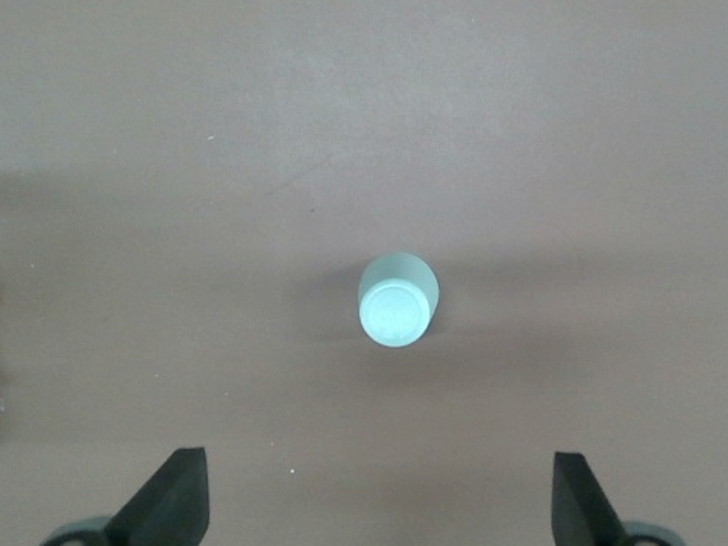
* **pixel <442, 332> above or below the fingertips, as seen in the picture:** Above.
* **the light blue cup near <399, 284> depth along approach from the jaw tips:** 30 cm.
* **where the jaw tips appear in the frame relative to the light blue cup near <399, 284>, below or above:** Below.
